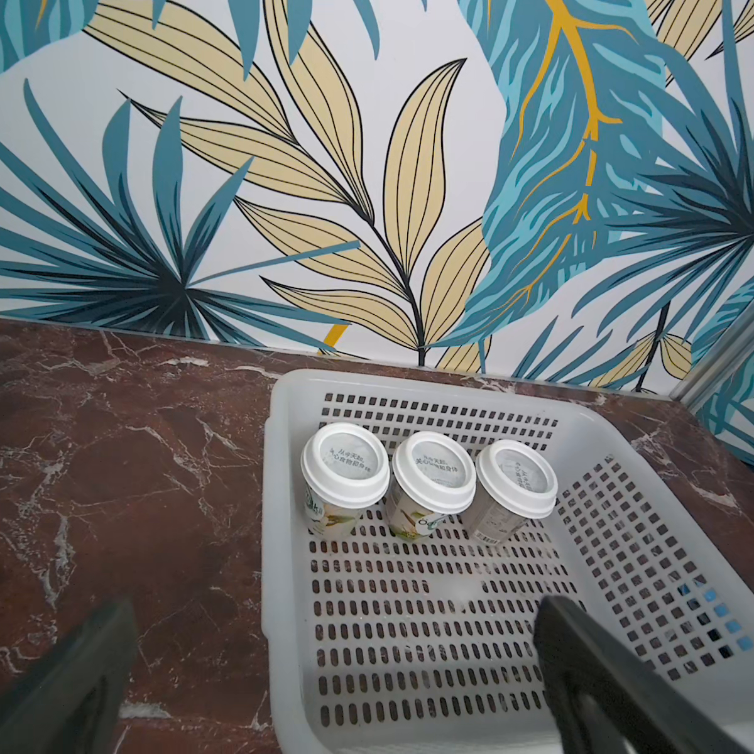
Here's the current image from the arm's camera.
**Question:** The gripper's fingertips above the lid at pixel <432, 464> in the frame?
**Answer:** no

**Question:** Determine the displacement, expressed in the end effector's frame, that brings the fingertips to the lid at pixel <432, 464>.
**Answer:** right 8.6 centimeters, down 14.3 centimeters, forward 23.2 centimeters

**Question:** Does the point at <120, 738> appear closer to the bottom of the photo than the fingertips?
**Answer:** yes

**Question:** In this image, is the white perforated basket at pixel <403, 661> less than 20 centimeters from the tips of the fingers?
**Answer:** no

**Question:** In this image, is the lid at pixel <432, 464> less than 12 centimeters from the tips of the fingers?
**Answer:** no

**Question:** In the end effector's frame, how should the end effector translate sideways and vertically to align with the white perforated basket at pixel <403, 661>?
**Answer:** right 5.2 centimeters, down 22.7 centimeters

